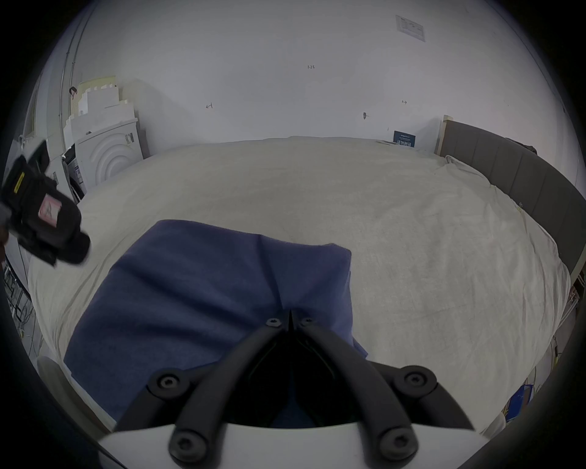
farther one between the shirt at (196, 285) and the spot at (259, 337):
the shirt at (196, 285)
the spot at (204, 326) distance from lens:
0.113 m
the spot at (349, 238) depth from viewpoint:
0.208 m
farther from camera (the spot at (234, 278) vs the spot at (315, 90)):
the spot at (315, 90)
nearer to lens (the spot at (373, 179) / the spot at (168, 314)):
the spot at (168, 314)
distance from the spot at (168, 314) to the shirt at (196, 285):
0.037 m
